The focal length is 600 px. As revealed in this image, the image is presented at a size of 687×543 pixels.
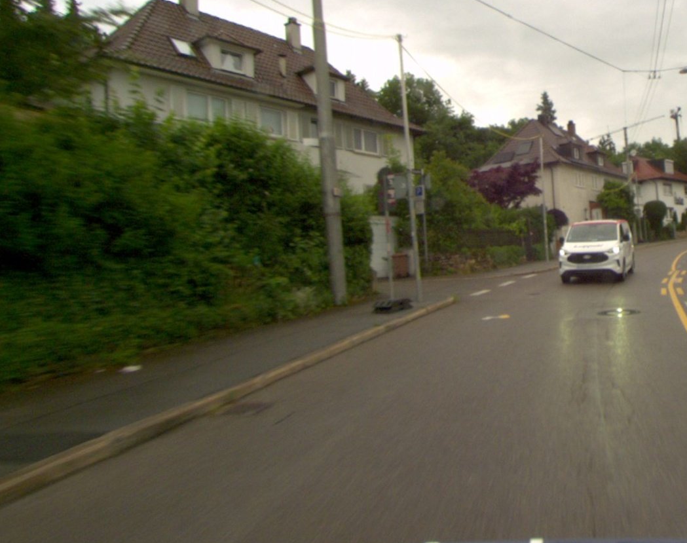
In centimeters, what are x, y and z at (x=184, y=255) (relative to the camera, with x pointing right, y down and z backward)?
(-224, -28, -1066)

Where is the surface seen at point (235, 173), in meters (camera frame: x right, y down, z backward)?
(-1.94, -2.03, -13.48)

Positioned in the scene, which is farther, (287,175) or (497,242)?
(497,242)

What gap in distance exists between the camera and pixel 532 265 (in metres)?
26.4

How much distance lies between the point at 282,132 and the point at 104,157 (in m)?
18.7

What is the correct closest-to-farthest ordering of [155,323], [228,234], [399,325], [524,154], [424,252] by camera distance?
[155,323] < [399,325] < [228,234] < [424,252] < [524,154]

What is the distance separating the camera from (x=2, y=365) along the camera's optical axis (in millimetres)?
7797

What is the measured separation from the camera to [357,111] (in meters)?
30.8

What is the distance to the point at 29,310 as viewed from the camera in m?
8.51

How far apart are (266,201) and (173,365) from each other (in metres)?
6.16

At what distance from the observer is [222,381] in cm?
787

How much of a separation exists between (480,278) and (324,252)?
8250mm

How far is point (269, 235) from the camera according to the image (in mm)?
12978

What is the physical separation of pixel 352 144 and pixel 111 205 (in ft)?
70.7

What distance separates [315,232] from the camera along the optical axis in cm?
1543

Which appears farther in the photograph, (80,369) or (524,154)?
(524,154)

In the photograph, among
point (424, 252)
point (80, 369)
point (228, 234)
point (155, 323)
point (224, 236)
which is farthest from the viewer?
point (424, 252)

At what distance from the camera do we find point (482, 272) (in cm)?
2411

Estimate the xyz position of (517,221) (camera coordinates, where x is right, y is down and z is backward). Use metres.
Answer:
(9.95, -2.85, -32.70)

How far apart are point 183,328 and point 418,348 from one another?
3.51 meters

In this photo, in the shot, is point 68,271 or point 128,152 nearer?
point 68,271

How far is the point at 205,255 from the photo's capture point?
1226cm

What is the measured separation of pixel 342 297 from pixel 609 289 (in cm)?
803
